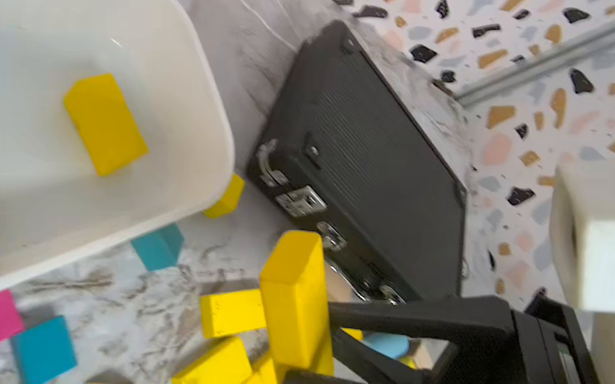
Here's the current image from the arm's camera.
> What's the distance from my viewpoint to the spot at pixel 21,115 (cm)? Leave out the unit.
25.7
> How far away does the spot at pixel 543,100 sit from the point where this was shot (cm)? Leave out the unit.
83.3
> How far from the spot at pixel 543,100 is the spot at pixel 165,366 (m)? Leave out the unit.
0.782
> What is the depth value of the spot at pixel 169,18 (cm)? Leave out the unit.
30.7
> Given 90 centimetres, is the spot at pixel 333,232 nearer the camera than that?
yes
